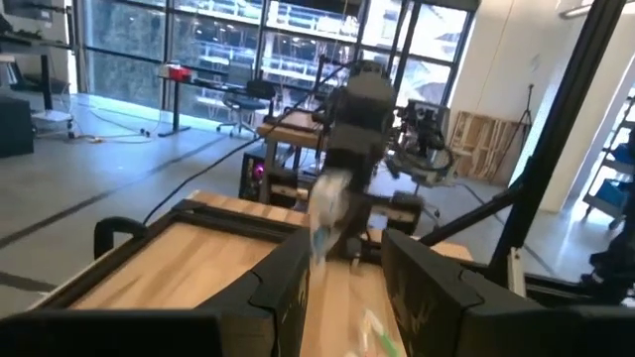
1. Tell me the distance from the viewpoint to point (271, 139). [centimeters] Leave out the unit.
188.4
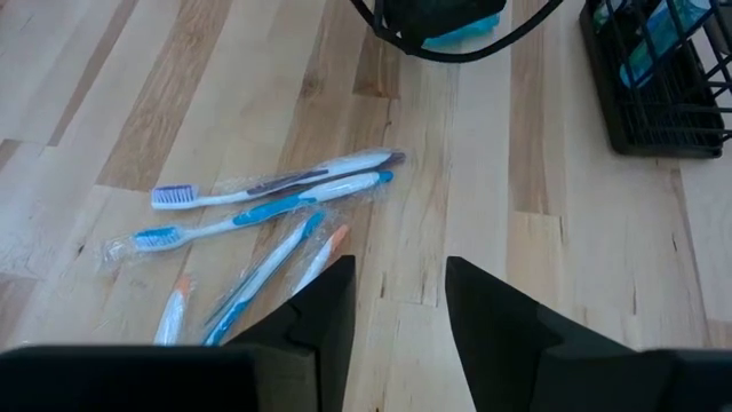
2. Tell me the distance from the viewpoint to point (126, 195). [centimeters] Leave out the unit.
27.6
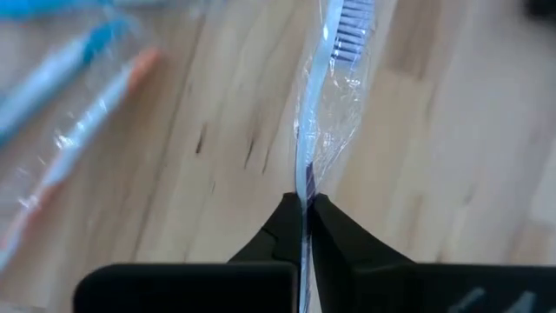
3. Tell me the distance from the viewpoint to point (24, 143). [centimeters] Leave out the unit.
13.7
